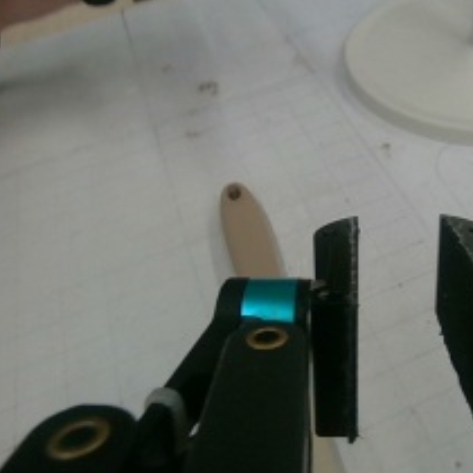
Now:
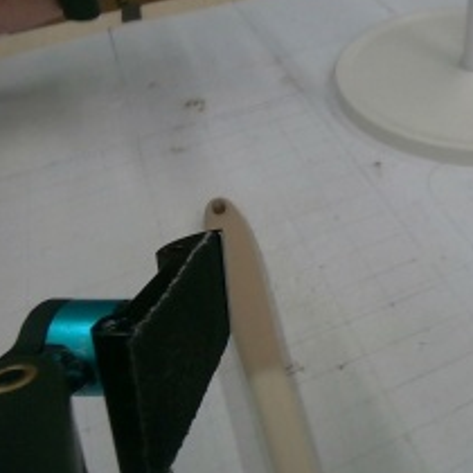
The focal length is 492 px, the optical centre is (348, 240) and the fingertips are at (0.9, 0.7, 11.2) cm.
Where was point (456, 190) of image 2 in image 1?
[463, 171]
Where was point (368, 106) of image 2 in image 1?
[377, 87]
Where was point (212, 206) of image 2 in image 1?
[228, 191]
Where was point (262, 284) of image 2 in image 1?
[275, 266]
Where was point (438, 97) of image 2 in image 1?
[446, 76]
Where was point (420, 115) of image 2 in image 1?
[428, 96]
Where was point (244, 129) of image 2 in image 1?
[256, 112]
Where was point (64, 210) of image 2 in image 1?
[89, 196]
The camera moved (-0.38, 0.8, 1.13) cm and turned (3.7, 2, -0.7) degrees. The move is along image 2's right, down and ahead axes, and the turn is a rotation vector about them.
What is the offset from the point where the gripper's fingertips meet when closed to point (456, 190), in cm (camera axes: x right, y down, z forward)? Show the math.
Match in image 1: (463, 171)
Lens distortion: small
With the camera's turn undone = (463, 171) rotated by (-3.7, -2, 0.7) degrees = (445, 205)
Shift in y = 205 - 190 = 15 px
Pixels from centre = 205 - 240 = -35 px
Depth = (focal length * move down - pixels from centre * move ahead) / shift = (492 * 0.8 - (-35) * 1.13) / 15 = (393.6 - (-39.55)) / 15 = 433.15 / 15 = 28.9 cm
Right of the camera = (x - centre x) * depth / focal length = (456 - 348) * 28.9 / 492 = 6.3 cm
Down from the camera = (y - centre y) * depth / focal length = (190 - 240) * 28.9 / 492 = -2.9 cm
Offset = (right, down, depth) - fingertips = (6.3, -2.9, 28.9) - (0.9, 0.7, 11.2) = (5.4, -3.6, 17.7) cm
Is that point where the fingertips would close? no
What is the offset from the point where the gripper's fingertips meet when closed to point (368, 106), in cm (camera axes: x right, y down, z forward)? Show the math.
Match in image 1: (377, 87)
Lens distortion: small
With the camera's turn undone = (377, 87) rotated by (-3.7, -2, 0.7) degrees = (361, 122)
Shift in y = 122 - 106 = 16 px
Pixels from centre = 122 - 240 = -118 px
Depth = (focal length * move down - pixels from centre * move ahead) / shift = (492 * 0.8 - (-118) * 1.13) / 16 = (393.6 - (-133.34)) / 16 = 526.94 / 16 = 32.9 cm
Right of the camera = (x - centre x) * depth / focal length = (368 - 348) * 32.9 / 492 = 1.3 cm
Down from the camera = (y - centre y) * depth / focal length = (106 - 240) * 32.9 / 492 = -9.0 cm
Offset = (right, down, depth) - fingertips = (1.3, -9.0, 32.9) - (0.9, 0.7, 11.2) = (0.4, -9.7, 21.7) cm
Is that point where the fingertips would close? no
